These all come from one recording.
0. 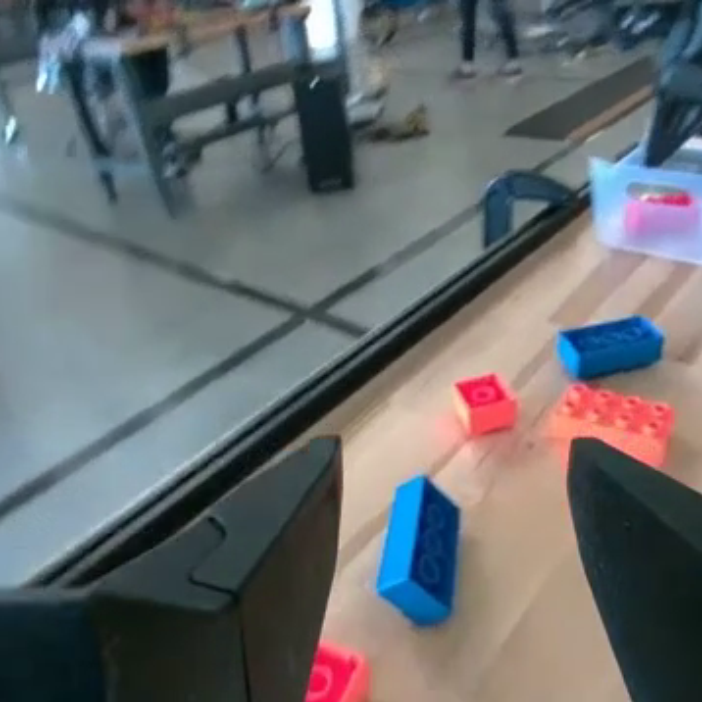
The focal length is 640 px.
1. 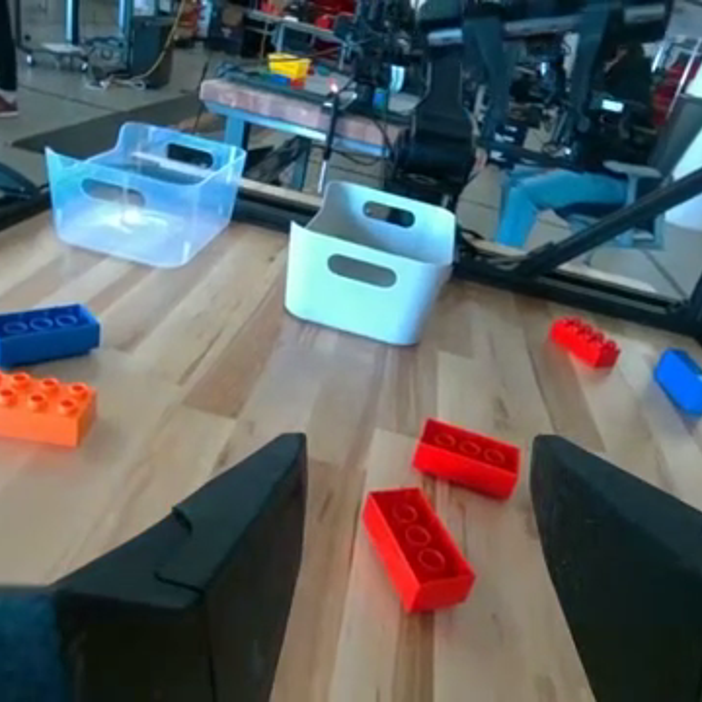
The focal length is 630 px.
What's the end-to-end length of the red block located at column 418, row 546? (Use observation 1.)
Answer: 6.9 cm
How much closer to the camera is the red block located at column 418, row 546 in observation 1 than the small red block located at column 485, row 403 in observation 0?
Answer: 7.8 cm
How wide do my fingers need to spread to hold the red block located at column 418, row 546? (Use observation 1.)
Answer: 3.8 cm
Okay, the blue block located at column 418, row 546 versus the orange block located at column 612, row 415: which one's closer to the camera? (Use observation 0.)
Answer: The blue block
